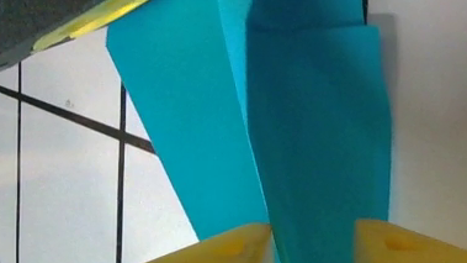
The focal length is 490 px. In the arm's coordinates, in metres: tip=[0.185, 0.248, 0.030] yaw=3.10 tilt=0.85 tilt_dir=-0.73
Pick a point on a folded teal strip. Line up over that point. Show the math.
Folded teal strip: pixel (314, 124)
Where the gripper would land: (368, 224)
Offset right in the image ≈ -0.012 m
Offset up in the image ≈ 0.022 m
Image right, in the arm's axes = (cos(yaw), sin(yaw)) = (cos(3.10), sin(3.10)) = (-0.999, 0.042)
Image up, in the arm's axes = (-sin(yaw), cos(yaw)) = (-0.042, -0.999)
Move = offset right · image right + offset up · image up = -0.012 · (-0.999, 0.042) + 0.022 · (-0.042, -0.999) = (0.011, -0.022) m
Goal = tip + move = (0.185, 0.248) + (0.011, -0.022) = (0.196, 0.226) m
Distance to move = √(0.011² + (-0.022)²) = 0.025 m
Lined up to begin with (within 0.02 m)? 0.025 ≥ 0.02, so no
